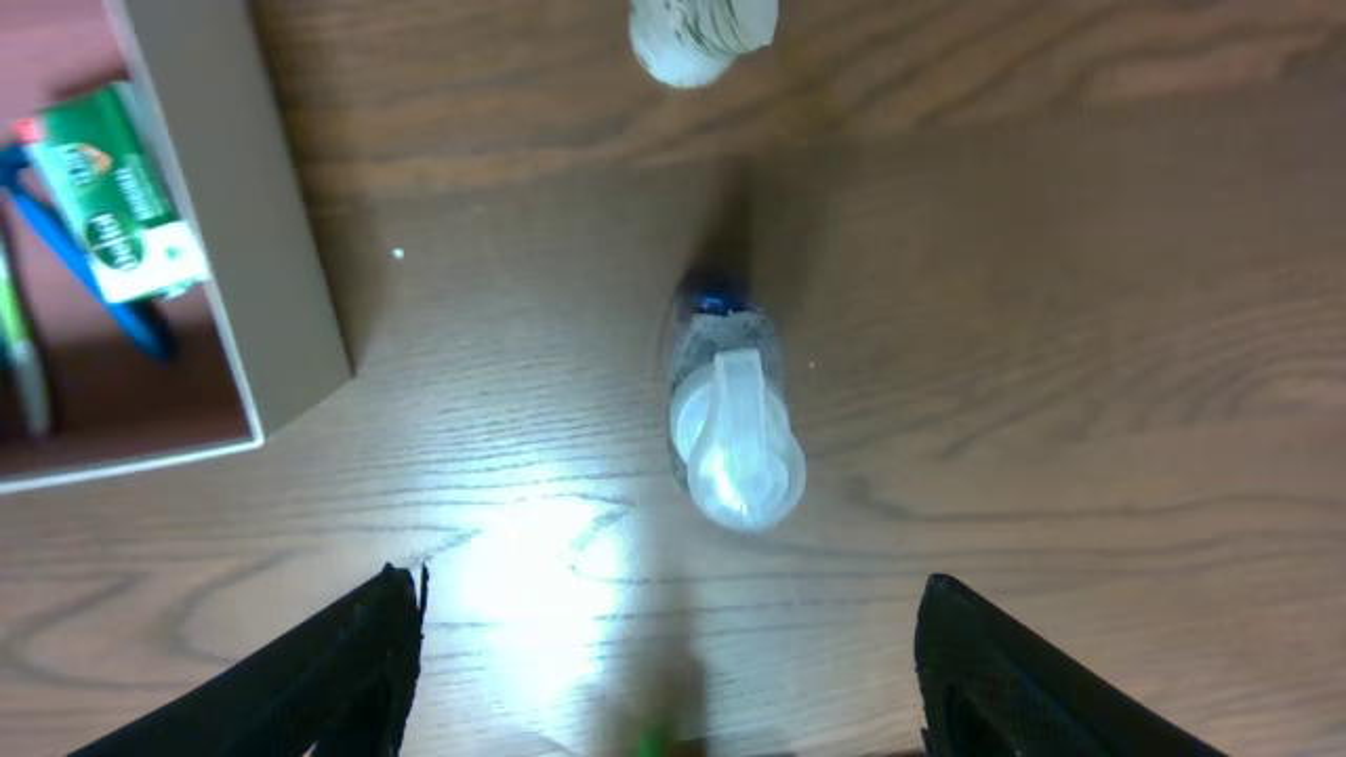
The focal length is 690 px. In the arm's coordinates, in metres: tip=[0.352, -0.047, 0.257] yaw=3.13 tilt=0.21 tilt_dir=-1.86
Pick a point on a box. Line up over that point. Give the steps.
Box: pixel (148, 413)
Where the gripper would land: (638, 327)
Offset right in the image ~ -0.257 m
Offset up in the image ~ -0.046 m
Image right, in the arm's axes = (cos(yaw), sin(yaw)) = (cos(3.13), sin(3.13)) = (-1.000, 0.012)
Image up, in the arm's axes = (-sin(yaw), cos(yaw)) = (-0.012, -1.000)
Move = offset right * image right + offset up * image up = -0.257 * (-1.000, 0.012) + (-0.046) * (-0.012, -1.000) = (0.258, 0.043) m
New position = tip + move = (0.352, -0.047) + (0.258, 0.043) = (0.610, -0.004) m
Distance to move = sqrt(0.258**2 + 0.043**2) = 0.262 m
Lined up before the move (within 0.02 m)? 0.262 >= 0.02, so no
